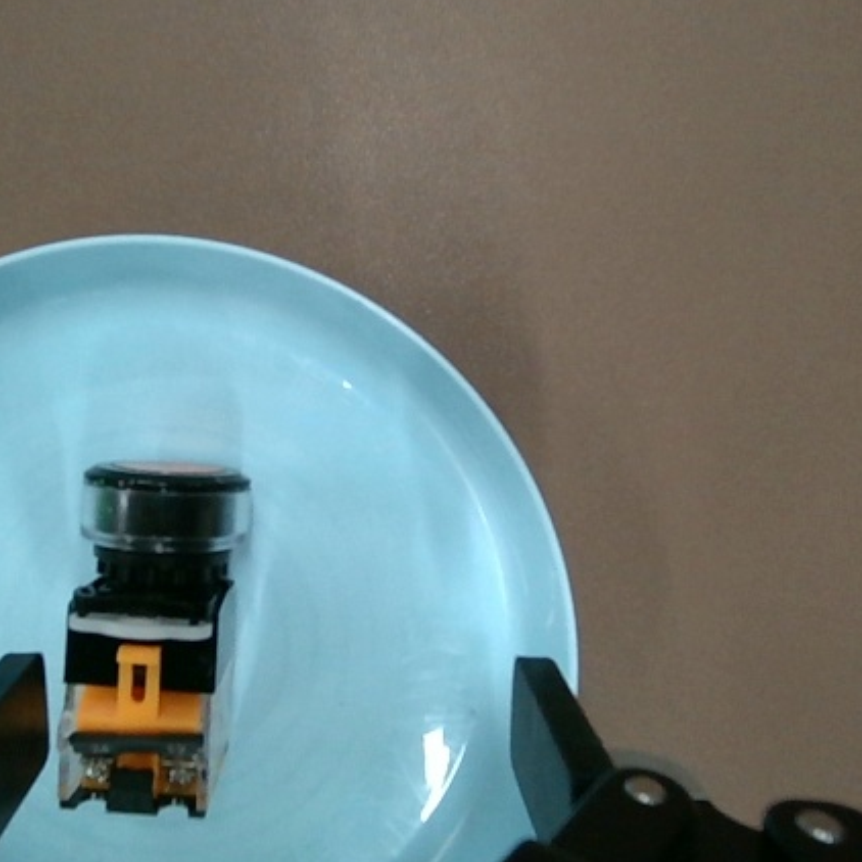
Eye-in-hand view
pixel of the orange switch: (152,636)
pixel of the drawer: Drawer not found.
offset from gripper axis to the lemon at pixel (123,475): No lemon in this image.
